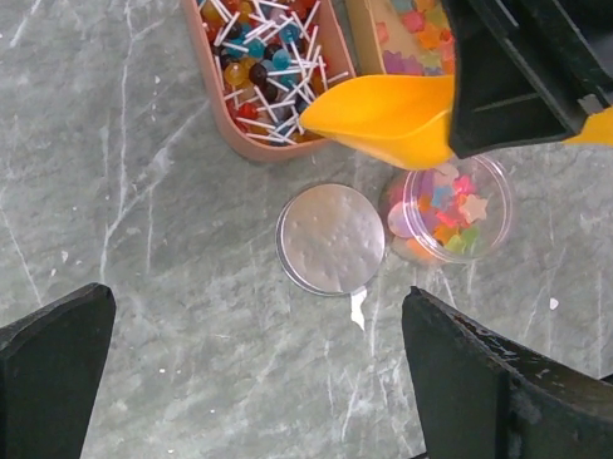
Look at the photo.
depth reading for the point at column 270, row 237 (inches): 16
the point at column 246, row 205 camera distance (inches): 16
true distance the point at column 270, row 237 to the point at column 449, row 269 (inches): 6
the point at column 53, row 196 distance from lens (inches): 14
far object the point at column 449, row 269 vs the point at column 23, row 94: point at column 449, row 269
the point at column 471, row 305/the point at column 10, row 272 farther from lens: point at column 471, row 305
